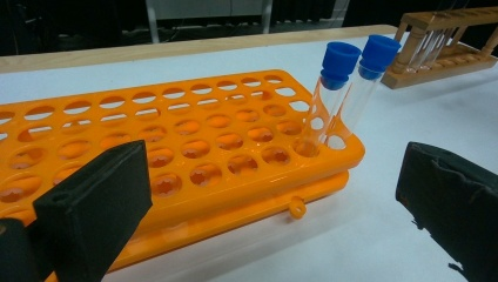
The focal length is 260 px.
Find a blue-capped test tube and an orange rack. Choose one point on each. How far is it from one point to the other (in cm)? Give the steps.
Blue-capped test tube: at (341, 56), depth ≈ 11.7 cm
Orange rack: at (219, 125), depth ≈ 18.1 cm
Offset across the image ≈ 6.9 cm
Depth offset = 18.1 - 11.7 = 6.4 cm
Distance = √(offset across the image² + depth offset²) = √(6.9² + 6.4²) = 9.4 cm
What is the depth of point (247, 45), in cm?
45.3
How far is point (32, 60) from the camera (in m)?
0.35
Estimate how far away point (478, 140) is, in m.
0.27
